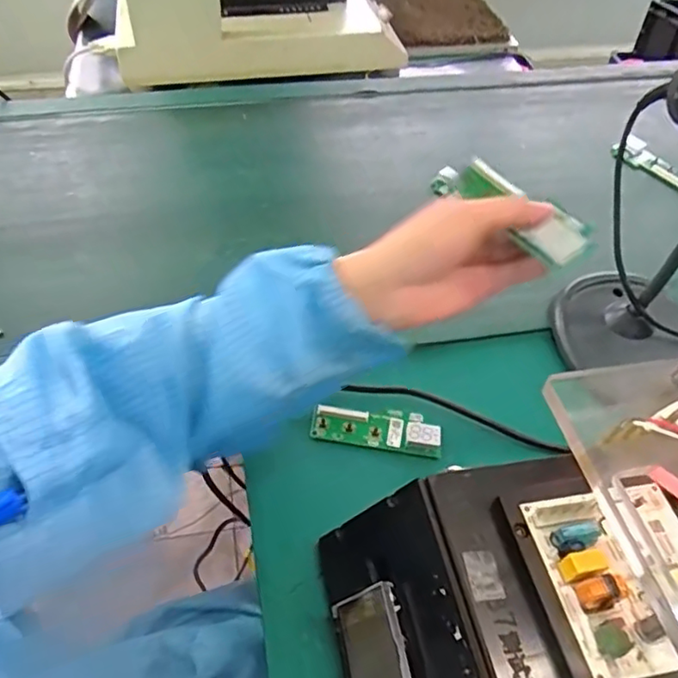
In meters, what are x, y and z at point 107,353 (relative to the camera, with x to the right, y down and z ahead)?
(-0.138, 0.008, 0.336)

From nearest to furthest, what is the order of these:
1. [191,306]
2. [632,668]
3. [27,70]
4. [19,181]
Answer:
[632,668], [191,306], [19,181], [27,70]

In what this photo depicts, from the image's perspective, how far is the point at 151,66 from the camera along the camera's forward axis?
2.992ft

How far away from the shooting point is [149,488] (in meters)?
0.35

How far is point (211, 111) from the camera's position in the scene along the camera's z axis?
0.75 m

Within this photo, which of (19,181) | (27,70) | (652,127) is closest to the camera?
(19,181)

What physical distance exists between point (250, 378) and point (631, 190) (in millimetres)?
581

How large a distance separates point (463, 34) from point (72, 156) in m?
0.69

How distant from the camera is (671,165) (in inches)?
29.55

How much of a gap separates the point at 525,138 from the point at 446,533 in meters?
0.61

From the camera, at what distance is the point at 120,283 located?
22.18 inches

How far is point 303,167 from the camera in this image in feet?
2.25

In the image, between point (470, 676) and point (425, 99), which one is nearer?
point (470, 676)

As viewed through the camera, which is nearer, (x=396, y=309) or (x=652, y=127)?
(x=396, y=309)

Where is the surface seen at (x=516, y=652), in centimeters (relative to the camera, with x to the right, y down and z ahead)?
(8.6, 15.4, 29.4)

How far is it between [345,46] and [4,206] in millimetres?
590

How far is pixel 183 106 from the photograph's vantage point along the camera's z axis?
760 mm

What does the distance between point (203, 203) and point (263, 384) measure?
364 millimetres

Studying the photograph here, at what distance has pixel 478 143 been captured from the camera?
773 millimetres

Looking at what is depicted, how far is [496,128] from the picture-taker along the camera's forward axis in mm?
788

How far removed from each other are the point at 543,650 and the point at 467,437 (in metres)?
0.18

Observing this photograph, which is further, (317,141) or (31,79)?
(31,79)

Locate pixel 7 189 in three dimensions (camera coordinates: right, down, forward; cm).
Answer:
(-38.3, -17.2, 64.2)
